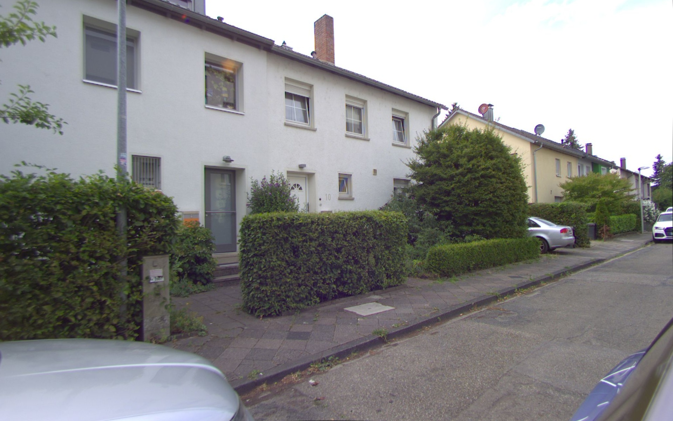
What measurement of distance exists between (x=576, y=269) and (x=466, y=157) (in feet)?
13.6

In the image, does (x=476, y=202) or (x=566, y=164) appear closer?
(x=476, y=202)

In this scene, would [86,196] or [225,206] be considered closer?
[86,196]

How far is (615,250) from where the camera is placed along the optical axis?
1387 cm

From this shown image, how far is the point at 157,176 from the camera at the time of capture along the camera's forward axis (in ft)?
26.3

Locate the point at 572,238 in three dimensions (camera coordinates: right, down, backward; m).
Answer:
(8.89, 1.15, -12.84)

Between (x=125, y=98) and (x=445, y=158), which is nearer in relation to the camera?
(x=125, y=98)

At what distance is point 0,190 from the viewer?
3.49 metres

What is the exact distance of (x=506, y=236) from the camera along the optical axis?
10577 mm

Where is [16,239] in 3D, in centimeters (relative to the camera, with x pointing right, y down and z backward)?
(-307, 30, -339)

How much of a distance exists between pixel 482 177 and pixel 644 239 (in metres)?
14.1

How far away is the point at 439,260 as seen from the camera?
322 inches

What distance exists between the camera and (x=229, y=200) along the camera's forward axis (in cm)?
929

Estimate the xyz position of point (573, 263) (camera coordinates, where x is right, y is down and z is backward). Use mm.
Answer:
(6903, 1574, -9941)

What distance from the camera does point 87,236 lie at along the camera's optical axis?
3730 mm

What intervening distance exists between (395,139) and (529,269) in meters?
6.77

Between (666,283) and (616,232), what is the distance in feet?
44.9

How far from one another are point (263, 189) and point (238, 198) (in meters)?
0.77

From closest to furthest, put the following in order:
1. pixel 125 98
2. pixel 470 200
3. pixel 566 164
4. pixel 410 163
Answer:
pixel 125 98
pixel 470 200
pixel 410 163
pixel 566 164

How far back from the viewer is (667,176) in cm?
7020

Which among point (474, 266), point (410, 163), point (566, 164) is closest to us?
point (474, 266)

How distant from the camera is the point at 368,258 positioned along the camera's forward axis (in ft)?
22.0

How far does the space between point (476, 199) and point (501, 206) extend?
0.85 meters
